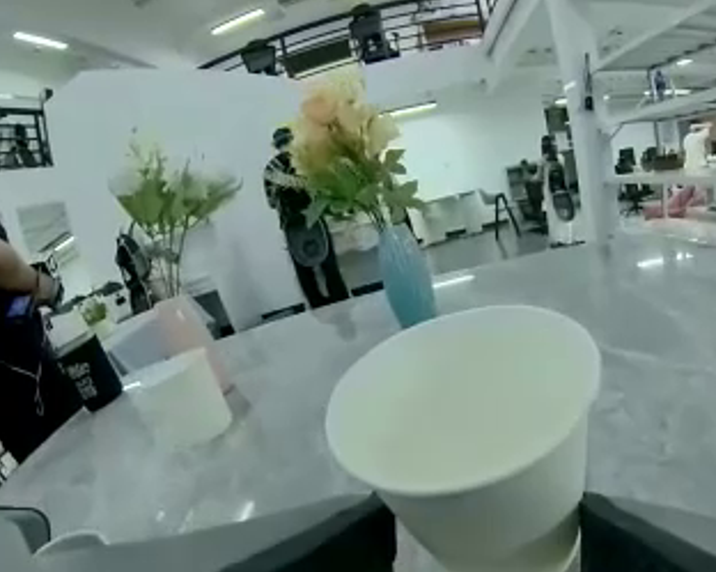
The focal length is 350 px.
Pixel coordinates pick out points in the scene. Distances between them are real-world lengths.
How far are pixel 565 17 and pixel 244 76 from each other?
3030mm

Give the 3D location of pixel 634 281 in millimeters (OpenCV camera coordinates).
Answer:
(331, -14, 333)

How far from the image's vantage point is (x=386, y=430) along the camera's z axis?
75mm

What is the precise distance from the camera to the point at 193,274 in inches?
147.22

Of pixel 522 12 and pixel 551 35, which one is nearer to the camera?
pixel 522 12

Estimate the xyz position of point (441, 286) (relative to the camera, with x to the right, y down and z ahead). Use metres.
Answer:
(0.137, -0.001, 0.568)

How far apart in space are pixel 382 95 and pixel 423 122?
26.58 inches

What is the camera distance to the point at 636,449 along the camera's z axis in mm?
133

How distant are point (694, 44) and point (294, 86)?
3.496m

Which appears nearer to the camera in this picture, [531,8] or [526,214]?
[531,8]

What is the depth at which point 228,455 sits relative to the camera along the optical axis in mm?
296

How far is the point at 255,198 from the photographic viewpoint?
3.658 meters

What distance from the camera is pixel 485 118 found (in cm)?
457.5

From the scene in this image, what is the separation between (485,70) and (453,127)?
0.930 meters

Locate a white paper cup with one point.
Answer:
(467, 428)

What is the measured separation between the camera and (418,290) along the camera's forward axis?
39.6cm

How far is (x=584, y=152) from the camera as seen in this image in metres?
2.279

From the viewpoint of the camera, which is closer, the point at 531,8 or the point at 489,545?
the point at 489,545
